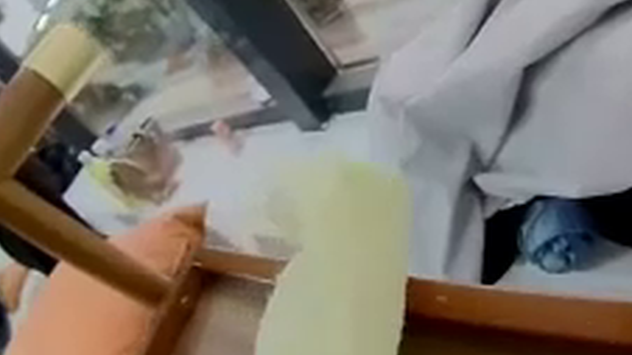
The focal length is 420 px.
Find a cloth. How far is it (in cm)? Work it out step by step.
Position in the image: (560, 241)
Edge pixels: (521, 236), (597, 236)
Size in the image = 597 - 521 = 76 px
Physical size ≈ 7.0 cm
Depth = focal length · physical size / size in the image = 420 · 7.0 / 76 = 38.7 cm
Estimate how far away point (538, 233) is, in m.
0.375
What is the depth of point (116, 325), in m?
0.471
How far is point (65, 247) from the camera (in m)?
0.177
